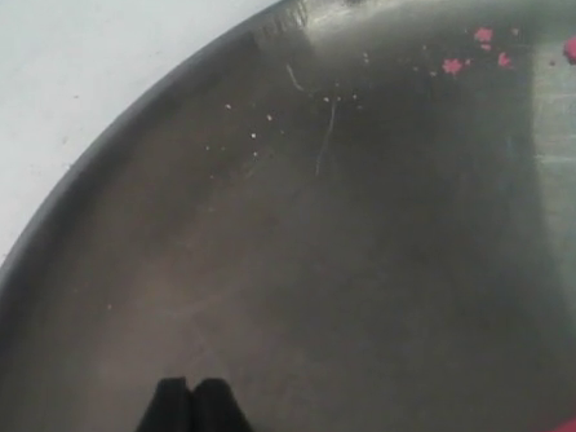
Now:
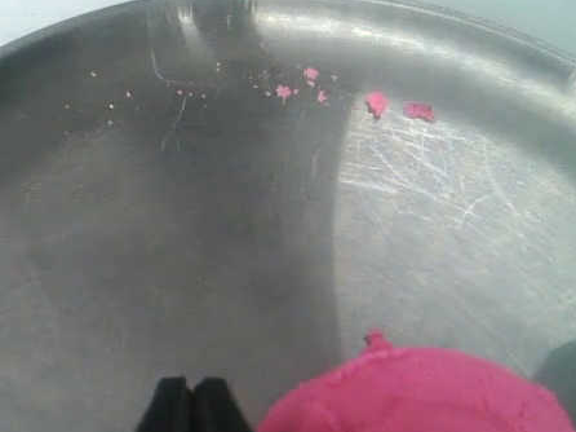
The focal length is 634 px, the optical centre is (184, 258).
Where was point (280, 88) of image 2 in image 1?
[448, 63]
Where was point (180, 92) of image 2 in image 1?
[326, 99]
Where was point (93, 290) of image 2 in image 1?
[271, 350]
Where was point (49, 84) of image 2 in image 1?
[185, 130]
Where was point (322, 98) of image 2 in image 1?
[504, 62]
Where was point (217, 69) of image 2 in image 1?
[365, 60]
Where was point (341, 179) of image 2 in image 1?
[549, 159]
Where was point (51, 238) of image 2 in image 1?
[216, 298]
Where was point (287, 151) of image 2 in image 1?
[471, 139]
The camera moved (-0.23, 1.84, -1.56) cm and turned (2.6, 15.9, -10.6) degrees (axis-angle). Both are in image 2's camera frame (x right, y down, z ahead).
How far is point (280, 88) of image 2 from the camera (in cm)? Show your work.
In image 1: (448, 63)
Lens distortion: small
Corrected for the turn = (448, 63) rotated by (-2.6, -15.9, 10.6) degrees = (283, 139)
Parallax in y = 139 − 88 = 51 px
Pixels from centre = 139 − 258 = -119 px
Depth = (focal length × move down − pixels from centre × move ahead) ÷ parallax = (634 × 1.84 − (-119) × (-1.56)) ÷ 51 = (1166.56 − 185.64) ÷ 51 = 980.92 ÷ 51 = 19.2 cm
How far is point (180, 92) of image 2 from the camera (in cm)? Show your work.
In image 1: (326, 99)
Lens distortion: small
Corrected for the turn = (326, 99) rotated by (-2.6, -15.9, 10.6) degrees = (171, 145)
Parallax in y = 145 − 92 = 53 px
Pixels from centre = 145 − 258 = -113 px
Depth = (focal length × move down − pixels from centre × move ahead) ÷ parallax = (634 × 1.84 − (-113) × (-1.56)) ÷ 53 = (1166.56 − 176.28) ÷ 53 = 990.28 ÷ 53 = 18.7 cm
